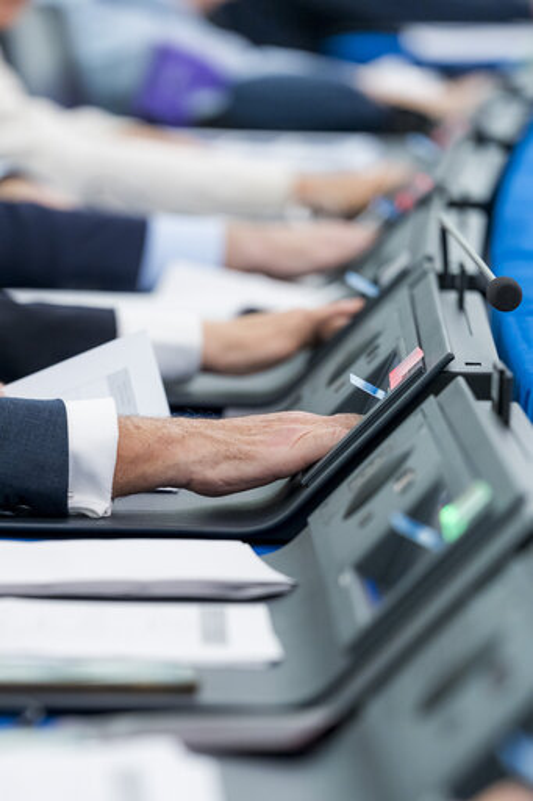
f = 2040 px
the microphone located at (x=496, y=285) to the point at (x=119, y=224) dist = 93 centimetres
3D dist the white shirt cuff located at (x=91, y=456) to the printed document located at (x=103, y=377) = 17 centimetres
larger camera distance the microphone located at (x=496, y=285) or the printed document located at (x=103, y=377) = the printed document
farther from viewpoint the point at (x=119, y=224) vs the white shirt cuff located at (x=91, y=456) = the point at (x=119, y=224)
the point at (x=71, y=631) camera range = 126 centimetres
